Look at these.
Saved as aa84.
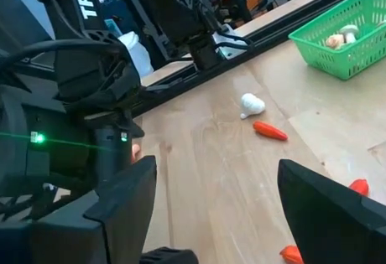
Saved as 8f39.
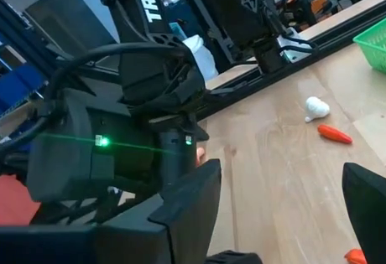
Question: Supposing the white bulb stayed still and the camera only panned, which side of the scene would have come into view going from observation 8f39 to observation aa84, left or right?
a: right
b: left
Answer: a

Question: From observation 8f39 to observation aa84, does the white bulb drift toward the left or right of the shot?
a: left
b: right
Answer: a

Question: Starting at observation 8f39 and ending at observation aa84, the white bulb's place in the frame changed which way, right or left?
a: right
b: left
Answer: b

